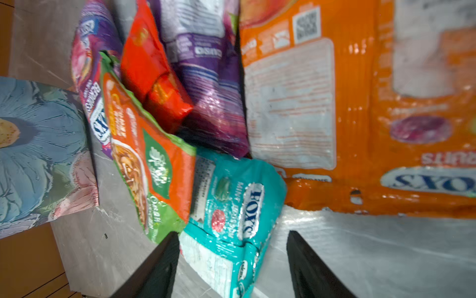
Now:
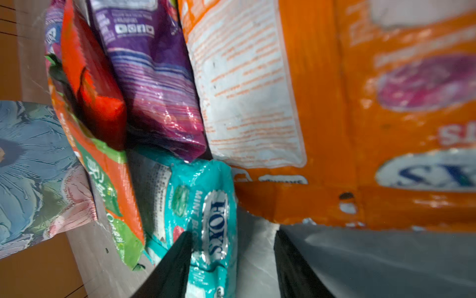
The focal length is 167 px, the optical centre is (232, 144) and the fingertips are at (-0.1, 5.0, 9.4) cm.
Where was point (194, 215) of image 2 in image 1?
[235, 201]
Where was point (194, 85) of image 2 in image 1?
[244, 98]
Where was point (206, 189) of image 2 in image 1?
[247, 181]
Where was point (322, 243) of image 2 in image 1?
[331, 227]
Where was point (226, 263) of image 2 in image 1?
[254, 241]
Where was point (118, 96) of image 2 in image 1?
[188, 101]
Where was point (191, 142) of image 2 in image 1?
[237, 143]
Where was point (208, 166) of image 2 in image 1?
[250, 163]
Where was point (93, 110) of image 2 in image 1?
[159, 109]
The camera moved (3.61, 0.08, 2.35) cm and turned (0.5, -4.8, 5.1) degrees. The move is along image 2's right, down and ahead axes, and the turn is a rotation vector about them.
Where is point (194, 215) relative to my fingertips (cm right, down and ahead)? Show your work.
In image 1: (235, 201)
Lens distortion: small
Corrected for the turn = (235, 201) rotated by (-0.5, 4.8, -5.1) degrees = (254, 202)
Shift in x = 254 - 194 = 60 px
Pixels from centre = 254 - 232 = 22 px
Depth = (focal length · move right - pixels from centre · move ahead) / shift = (167 · 3.61 - 22 · 2.35) / 60 = (602.87 - 51.7) / 60 = 551.17 / 60 = 9.2 cm
Right of the camera ≈ -2.1 cm
Down from the camera ≈ 3.7 cm
Offset = (right, down, depth) - fingertips = (-2.1, 3.7, 9.2) - (-0.1, 5.0, 9.4) = (-2.0, -1.3, -0.2) cm
If I closed now, would that point be between the fingertips? maybe
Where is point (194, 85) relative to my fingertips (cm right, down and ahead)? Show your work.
In image 1: (244, 98)
Lens distortion: small
Corrected for the turn = (244, 98) rotated by (-0.5, 4.8, -5.1) degrees = (254, 98)
Shift in x = 254 - 194 = 60 px
Pixels from centre = 254 - 232 = 22 px
Depth = (focal length · move right - pixels from centre · move ahead) / shift = (167 · 3.61 - 22 · 2.35) / 60 = (602.87 - 51.7) / 60 = 551.17 / 60 = 9.2 cm
Right of the camera ≈ -2.0 cm
Down from the camera ≈ -3.0 cm
Offset = (right, down, depth) - fingertips = (-2.0, -3.0, 9.2) - (-0.1, 5.0, 9.4) = (-1.9, -8.0, -0.2) cm
If I closed now, would that point be between the fingertips? no
